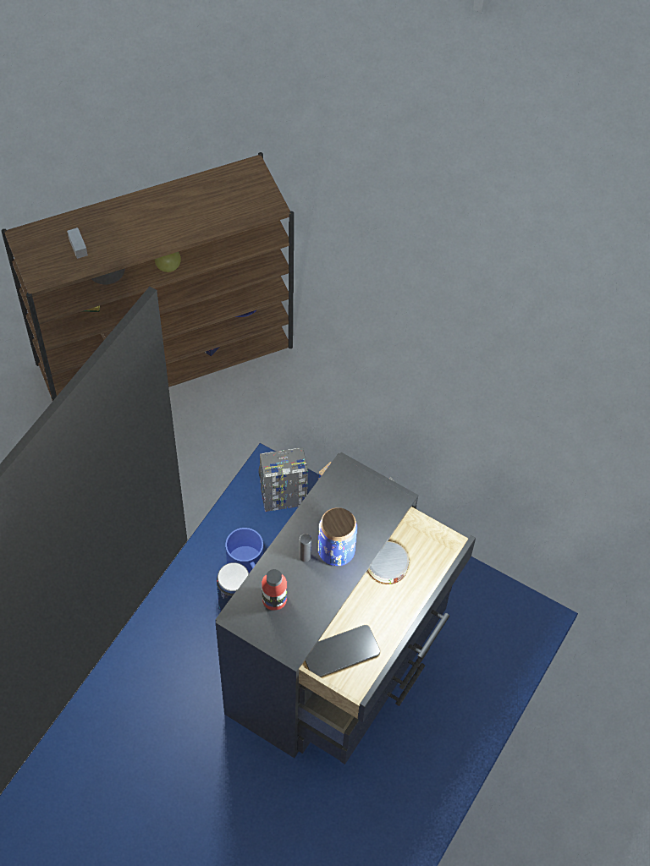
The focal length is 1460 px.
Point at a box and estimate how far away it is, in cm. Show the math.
Pixel: (283, 479)
Edges: (260, 482), (307, 476)
Size in the image = √((307 − 260)² + (482 − 476)²) = 47 px
Physical size ≈ 11.0 cm
Distance from the camera = focal length × physical size ÷ size in the image = 1460 × 11.0 ÷ 47 = 341.7 cm
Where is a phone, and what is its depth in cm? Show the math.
Pixel: (343, 651)
Edges: (306, 664), (375, 638)
Size in the image = √((375 − 306)² + (664 − 638)²) = 74 px
Physical size ≈ 14.5 cm
Distance from the camera = focal length × physical size ÷ size in the image = 1460 × 14.5 ÷ 74 = 286.1 cm
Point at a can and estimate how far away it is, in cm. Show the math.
Pixel: (389, 564)
Edges: (379, 582), (403, 548)
Size in the image = √((403 − 379)² + (582 − 548)²) = 42 px
Physical size ≈ 8.6 cm
Distance from the camera = focal length × physical size ÷ size in the image = 1460 × 8.6 ÷ 42 = 299.0 cm
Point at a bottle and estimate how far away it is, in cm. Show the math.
Pixel: (274, 590)
Edges: (261, 589), (286, 589)
Size in the image = 286 − 261 = 25 px
Physical size ≈ 4.6 cm
Distance from the camera = focal length × physical size ÷ size in the image = 1460 × 4.6 ÷ 25 = 268.6 cm
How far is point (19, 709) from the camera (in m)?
3.788
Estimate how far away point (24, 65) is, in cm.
538.3
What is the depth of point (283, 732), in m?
3.085
